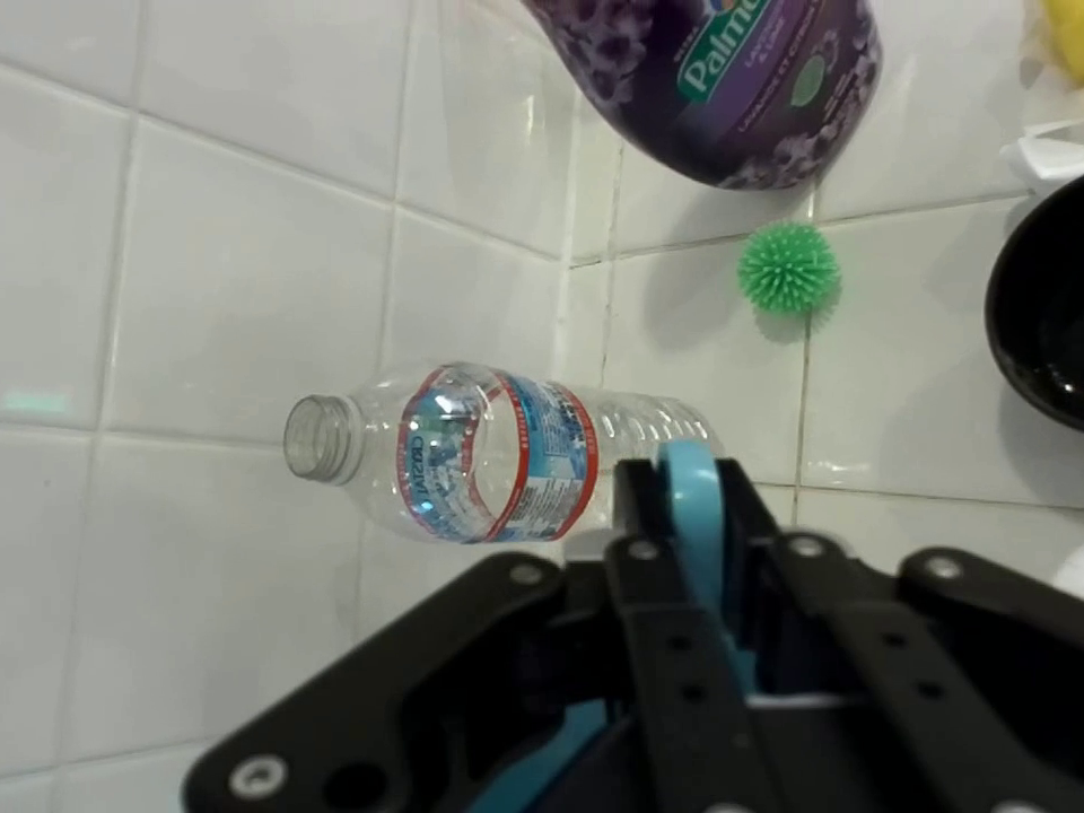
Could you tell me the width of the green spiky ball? approx. 1.5 inches
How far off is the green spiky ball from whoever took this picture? approx. 12.9 inches
